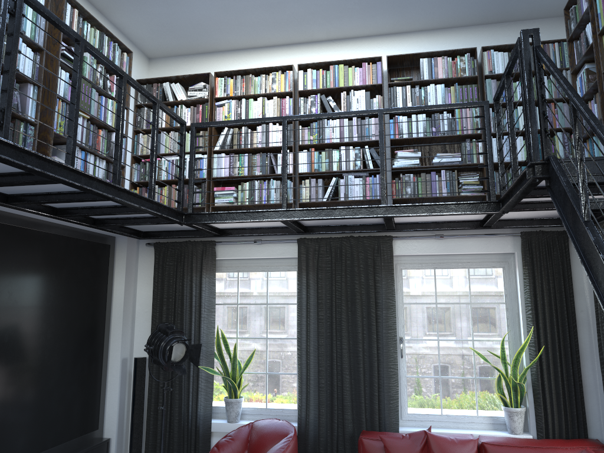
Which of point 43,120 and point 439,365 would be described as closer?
point 43,120

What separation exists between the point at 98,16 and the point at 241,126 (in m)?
1.72

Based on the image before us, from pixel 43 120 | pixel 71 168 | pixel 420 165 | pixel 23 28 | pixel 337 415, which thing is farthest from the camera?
pixel 420 165

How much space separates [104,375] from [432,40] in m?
4.70

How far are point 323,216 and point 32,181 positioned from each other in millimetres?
2190

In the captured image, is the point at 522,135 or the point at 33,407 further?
the point at 522,135

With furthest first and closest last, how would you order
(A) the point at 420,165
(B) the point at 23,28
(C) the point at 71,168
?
(A) the point at 420,165
(B) the point at 23,28
(C) the point at 71,168

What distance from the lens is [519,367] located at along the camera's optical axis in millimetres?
4800

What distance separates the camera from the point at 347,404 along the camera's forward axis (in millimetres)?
4796

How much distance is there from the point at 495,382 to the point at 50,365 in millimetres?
3922

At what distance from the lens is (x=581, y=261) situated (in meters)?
2.42

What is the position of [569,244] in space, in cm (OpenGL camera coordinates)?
(245, -36, -479)

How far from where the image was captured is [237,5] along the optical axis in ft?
16.3

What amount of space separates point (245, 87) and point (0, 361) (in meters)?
3.29

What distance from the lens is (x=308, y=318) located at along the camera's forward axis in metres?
5.02

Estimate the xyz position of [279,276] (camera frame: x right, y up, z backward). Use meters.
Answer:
(-0.24, -0.73, -5.42)

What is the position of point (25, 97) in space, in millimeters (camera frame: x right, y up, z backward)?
(-1941, 761, -3663)

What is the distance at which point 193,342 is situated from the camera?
5.22m

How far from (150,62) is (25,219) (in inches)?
104

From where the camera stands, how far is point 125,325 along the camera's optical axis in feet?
17.4

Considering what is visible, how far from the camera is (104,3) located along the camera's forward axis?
4.93 m

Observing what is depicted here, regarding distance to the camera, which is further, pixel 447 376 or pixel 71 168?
pixel 447 376

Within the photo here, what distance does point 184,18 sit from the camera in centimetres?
519
